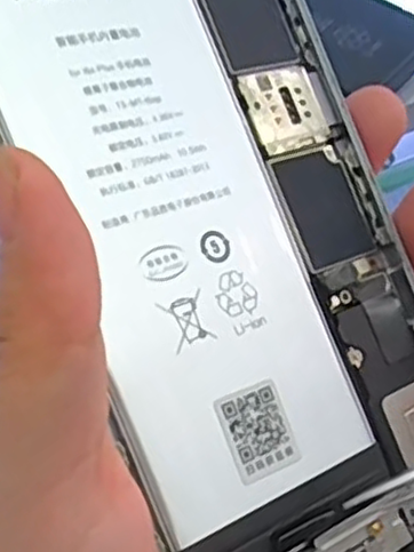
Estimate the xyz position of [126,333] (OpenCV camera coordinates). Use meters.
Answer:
(-0.014, 0.010, 0.126)

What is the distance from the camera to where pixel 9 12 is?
0.437ft

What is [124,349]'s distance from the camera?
0.12m

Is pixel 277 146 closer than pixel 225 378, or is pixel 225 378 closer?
pixel 225 378

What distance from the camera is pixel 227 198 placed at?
0.14 meters

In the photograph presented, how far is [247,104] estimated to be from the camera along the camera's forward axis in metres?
0.15

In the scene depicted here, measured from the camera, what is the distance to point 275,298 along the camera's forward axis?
0.14 metres

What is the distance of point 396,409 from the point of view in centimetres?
14.8

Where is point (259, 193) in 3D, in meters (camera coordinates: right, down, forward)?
(0.010, -0.015, 0.147)

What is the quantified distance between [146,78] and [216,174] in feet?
0.07

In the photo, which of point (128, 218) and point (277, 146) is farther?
point (277, 146)

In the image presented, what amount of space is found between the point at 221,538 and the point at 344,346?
46 millimetres

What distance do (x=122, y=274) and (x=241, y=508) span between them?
4.5cm

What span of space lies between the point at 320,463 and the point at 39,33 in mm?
91

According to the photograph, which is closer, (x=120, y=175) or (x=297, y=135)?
(x=120, y=175)

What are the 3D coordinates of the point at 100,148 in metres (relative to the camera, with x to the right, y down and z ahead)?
(-0.019, -0.022, 0.134)

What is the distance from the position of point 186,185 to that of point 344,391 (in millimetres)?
50

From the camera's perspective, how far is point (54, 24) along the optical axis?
13.7 cm

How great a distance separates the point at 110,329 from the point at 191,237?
24mm

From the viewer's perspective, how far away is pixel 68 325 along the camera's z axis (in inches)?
4.03

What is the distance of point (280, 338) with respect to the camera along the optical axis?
140mm
